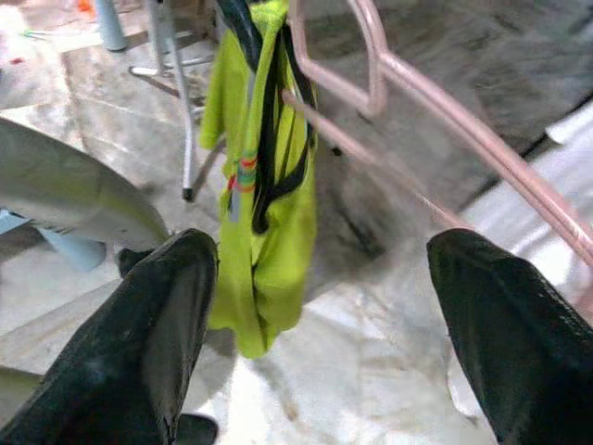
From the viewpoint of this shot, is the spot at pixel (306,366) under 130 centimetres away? yes
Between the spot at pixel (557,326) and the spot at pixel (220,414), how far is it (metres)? approximately 0.886 metres
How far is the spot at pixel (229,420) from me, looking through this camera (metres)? approximately 0.815 metres
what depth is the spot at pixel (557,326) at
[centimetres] approximately 6.0 centimetres
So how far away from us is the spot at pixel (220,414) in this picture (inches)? approximately 32.3 inches
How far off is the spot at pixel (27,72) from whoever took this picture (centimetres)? approximately 122.8 centimetres
